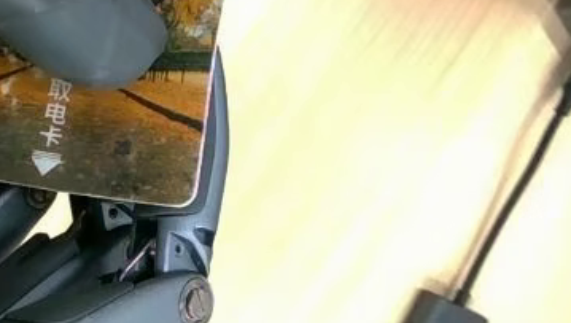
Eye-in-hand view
Quick one: depth of the spot at pixel [565, 202]? No need to be exact.
Answer: about 503 millimeters
Give an estimate of the distance between the spot at pixel [302, 118] and the spot at pixel [565, 202]. No need to be exact.
Answer: about 245 millimeters
Find the distance between the spot at pixel [302, 118] and the camera. No need to be exact.
Answer: about 340 millimeters
Tell me how far into the scene the spot at pixel [266, 212] sits, measured from the camera. No need to be exact.
Answer: about 340 millimeters
Could you estimate how far the spot at pixel [277, 309] is from the camera? No need to be exact.
Answer: about 362 millimeters
please estimate depth for the spot at pixel [290, 271]
No need to be exact.
Answer: about 361 millimeters
Would you say the spot at pixel [250, 315] lies more than 460 millimeters from where the camera is?
Answer: no
